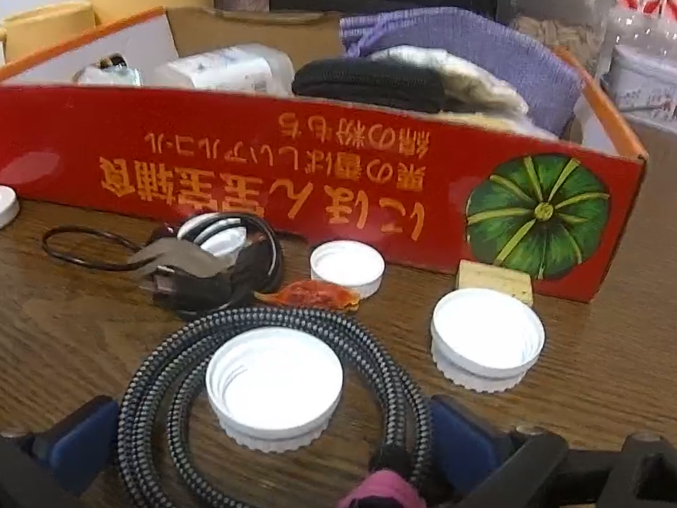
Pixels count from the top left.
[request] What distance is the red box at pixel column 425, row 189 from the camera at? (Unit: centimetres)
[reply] 20.1 centimetres
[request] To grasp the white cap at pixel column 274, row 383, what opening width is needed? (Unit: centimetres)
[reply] 4.0 centimetres
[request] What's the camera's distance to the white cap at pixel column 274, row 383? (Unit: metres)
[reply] 0.157 metres
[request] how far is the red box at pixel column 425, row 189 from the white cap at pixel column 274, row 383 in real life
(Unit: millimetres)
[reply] 98 millimetres
